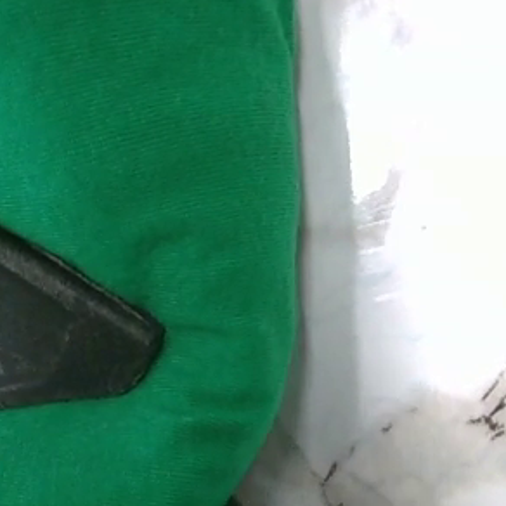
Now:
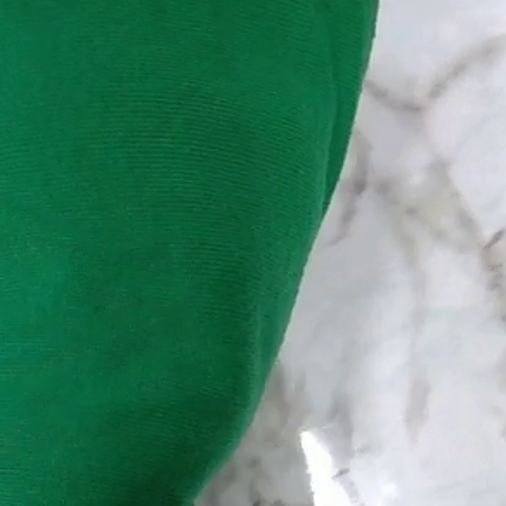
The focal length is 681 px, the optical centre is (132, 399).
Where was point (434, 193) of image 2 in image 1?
hidden
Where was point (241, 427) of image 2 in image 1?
moved
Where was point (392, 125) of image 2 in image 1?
hidden
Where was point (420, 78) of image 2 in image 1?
hidden
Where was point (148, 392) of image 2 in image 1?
moved
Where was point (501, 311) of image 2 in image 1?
out of view
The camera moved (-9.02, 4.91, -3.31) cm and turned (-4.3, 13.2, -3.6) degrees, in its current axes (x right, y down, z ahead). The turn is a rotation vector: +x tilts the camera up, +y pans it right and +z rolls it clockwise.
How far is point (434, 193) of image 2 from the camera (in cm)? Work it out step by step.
In image 1: hidden, so can't triangulate
Depth ~ 18.3 cm
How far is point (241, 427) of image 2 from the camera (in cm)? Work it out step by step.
In image 1: it moved, so can't triangulate
Depth ~ 10.7 cm
